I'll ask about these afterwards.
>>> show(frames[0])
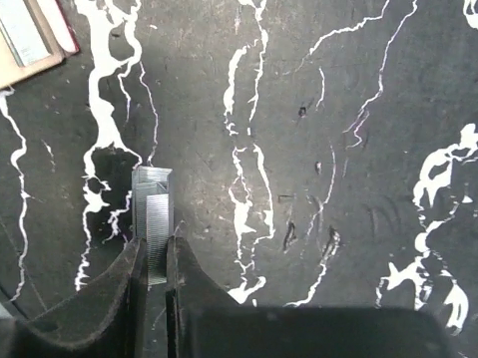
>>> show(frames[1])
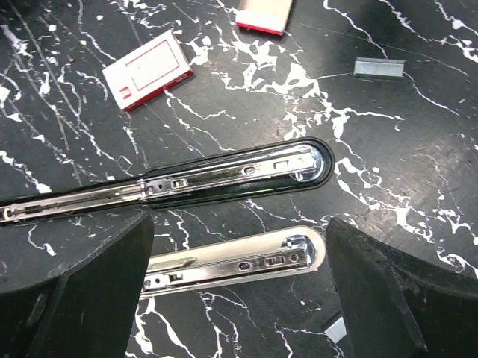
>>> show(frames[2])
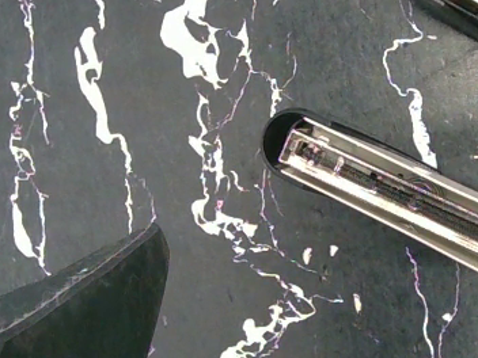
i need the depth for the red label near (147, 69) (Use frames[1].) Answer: 27.0 cm
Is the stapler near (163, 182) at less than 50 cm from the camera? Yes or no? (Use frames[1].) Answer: yes
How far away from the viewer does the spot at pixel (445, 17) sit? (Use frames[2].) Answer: 20.7 cm
